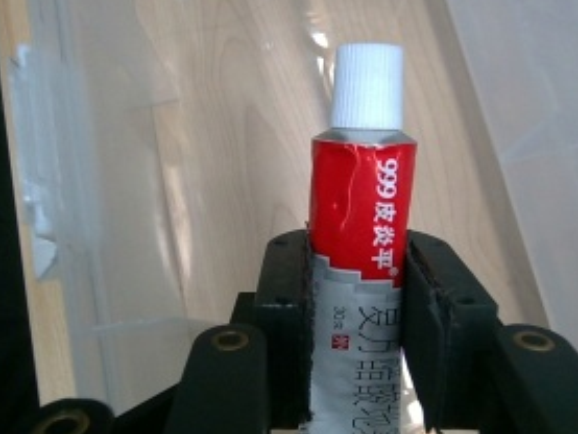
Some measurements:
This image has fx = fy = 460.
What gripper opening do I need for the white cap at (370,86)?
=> Around 1.4 cm across.
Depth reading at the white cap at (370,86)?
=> 9.1 cm from the camera.
